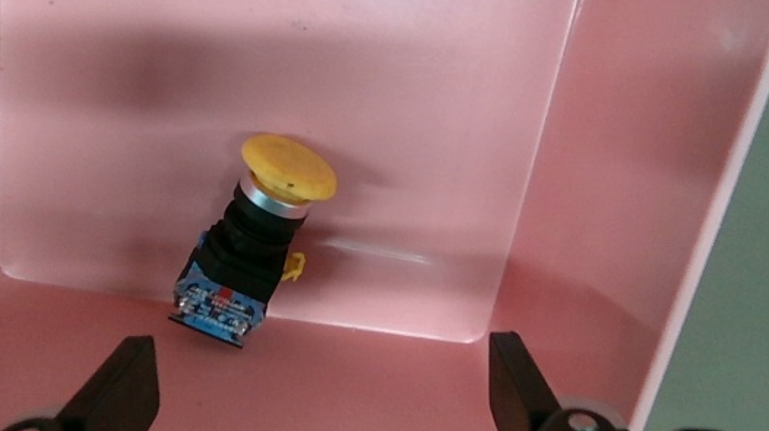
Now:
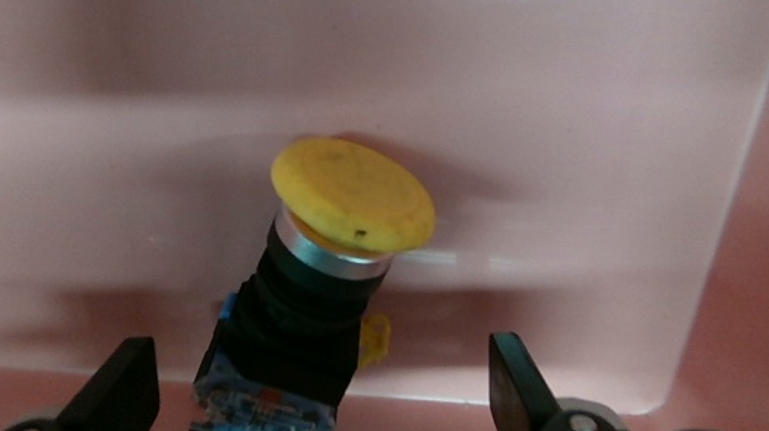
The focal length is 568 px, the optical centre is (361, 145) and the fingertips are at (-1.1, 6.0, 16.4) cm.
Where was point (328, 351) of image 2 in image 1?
[264, 265]
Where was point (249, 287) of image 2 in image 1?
[217, 225]
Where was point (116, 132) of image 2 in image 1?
[142, 125]
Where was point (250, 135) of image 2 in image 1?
[227, 131]
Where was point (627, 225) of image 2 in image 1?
[460, 209]
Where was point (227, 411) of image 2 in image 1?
[195, 304]
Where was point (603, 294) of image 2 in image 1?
[443, 255]
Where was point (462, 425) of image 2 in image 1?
[348, 340]
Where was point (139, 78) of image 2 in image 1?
[164, 93]
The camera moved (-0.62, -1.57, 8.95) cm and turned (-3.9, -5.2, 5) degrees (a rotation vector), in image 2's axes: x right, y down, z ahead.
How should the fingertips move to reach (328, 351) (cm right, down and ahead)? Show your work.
Same point in image 1: (264, 265)
Lens distortion: small
Corrected for the turn = (264, 265) rotated by (3.9, 5.2, -5) degrees = (326, 230)
Disparity in y = 230 - 351 = -121 px
Pixels from centre = 230 - 145 = 85 px
Depth = (focal length × move down - pixels from centre × move ahead) / disparity = (568 × (-1.57) - 85 × 8.95) / (-121) = (-891.76 - 760.75) / (-121) = -1652.51 / (-121) = 13.7 cm
Right of the camera = (x - centre x) × depth / focal length = (328 - 361) × 13.7 / 568 = -0.8 cm
Down from the camera = (y - centre y) × depth / focal length = (351 - 145) × 13.7 / 568 = 5.0 cm
From the fingertips = (right, down, depth) - fingertips = (-0.8, 5.0, 13.7) - (-1.1, 6.0, 16.4) = (0.3, -1.0, -2.7) cm
Would closing now pinch that exact spot? maybe
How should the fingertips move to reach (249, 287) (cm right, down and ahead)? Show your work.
Same point in image 1: (217, 225)
Lens distortion: small
Corrected for the turn = (217, 225) rotated by (3.9, 5.2, -5) degrees = (277, 195)
Disparity in y = 195 - 287 = -92 px
Pixels from centre = 195 - 145 = 50 px
Depth = (focal length × move down - pixels from centre × move ahead) / disparity = (568 × (-1.57) - 50 × 8.95) / (-92) = (-891.76 - 447.5) / (-92) = -1339.26 / (-92) = 14.6 cm
Right of the camera = (x - centre x) × depth / focal length = (249 - 361) × 14.6 / 568 = -2.9 cm
Down from the camera = (y - centre y) × depth / focal length = (287 - 145) × 14.6 / 568 = 3.6 cm
From the fingertips = (right, down, depth) - fingertips = (-2.9, 3.6, 14.6) - (-1.1, 6.0, 16.4) = (-1.8, -2.4, -1.8) cm
Would closing now pinch that exact spot? no
